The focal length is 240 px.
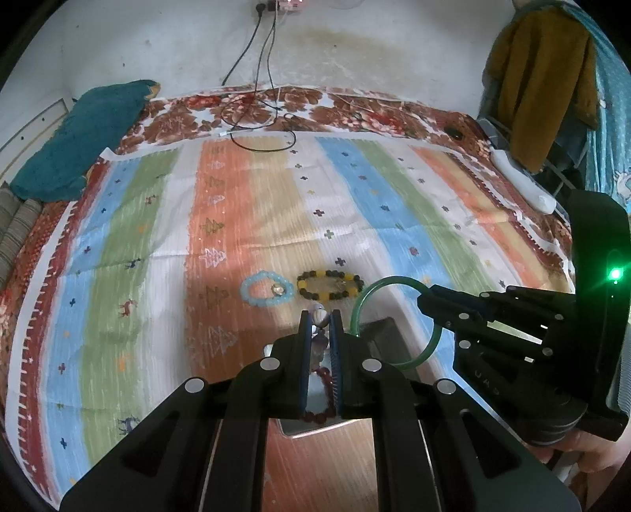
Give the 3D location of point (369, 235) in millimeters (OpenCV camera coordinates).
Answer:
(86, -42, 412)

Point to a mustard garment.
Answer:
(544, 79)

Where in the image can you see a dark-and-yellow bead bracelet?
[329,284]

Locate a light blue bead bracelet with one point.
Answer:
(266, 290)

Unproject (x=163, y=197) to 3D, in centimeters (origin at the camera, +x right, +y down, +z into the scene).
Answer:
(-30.8, -12.3, 39.7)

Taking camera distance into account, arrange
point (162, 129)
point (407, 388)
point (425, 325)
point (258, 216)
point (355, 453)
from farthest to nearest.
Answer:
point (162, 129) → point (258, 216) → point (425, 325) → point (355, 453) → point (407, 388)

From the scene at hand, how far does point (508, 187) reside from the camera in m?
0.747

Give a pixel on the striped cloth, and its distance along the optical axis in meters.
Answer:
[394,205], 0.486 meters

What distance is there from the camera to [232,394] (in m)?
0.060

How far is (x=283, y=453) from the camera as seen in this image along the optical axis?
0.623 feet

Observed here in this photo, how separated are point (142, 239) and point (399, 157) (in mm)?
691

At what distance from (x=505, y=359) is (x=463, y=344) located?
0.088 feet

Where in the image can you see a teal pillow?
(83, 134)

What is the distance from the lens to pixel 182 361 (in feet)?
0.750

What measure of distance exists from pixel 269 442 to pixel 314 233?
0.311 meters

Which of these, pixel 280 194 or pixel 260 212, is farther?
pixel 280 194

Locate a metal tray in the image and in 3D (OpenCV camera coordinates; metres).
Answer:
[381, 329], at (0.066, 0.075, 0.247)

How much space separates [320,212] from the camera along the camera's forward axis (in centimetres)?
43.4

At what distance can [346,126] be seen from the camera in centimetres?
73.6

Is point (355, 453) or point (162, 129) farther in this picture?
point (162, 129)

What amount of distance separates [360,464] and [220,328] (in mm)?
225

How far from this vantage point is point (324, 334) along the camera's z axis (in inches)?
4.99

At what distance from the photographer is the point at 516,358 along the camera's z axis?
0.277ft
